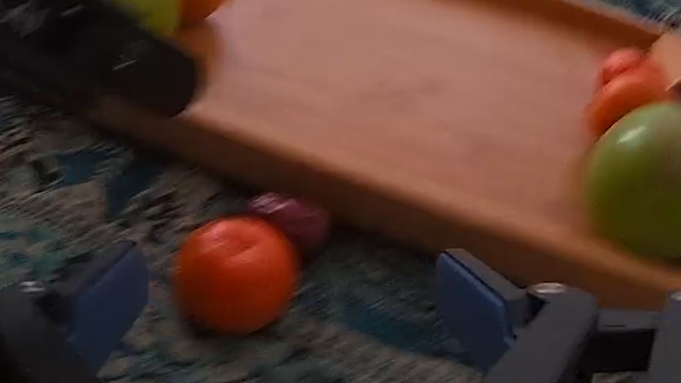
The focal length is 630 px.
**Question:** how wide would u say the tangerine is
**Answer:** 0.038 metres

**Question:** Need depth of the tangerine from the camera.
**Answer:** 0.174 metres

**Question:** What's the depth to the dark red fruit?
**Answer:** 0.203 metres

